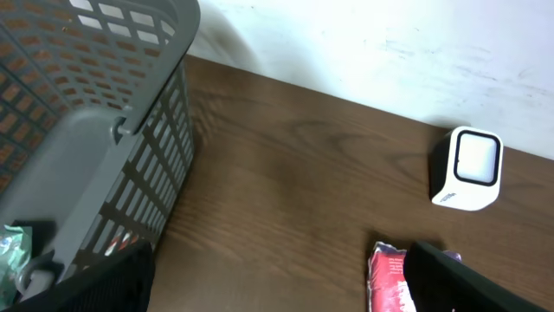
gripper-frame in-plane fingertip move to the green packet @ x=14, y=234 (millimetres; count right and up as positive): (-341, -176)
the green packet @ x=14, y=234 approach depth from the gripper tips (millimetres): 207
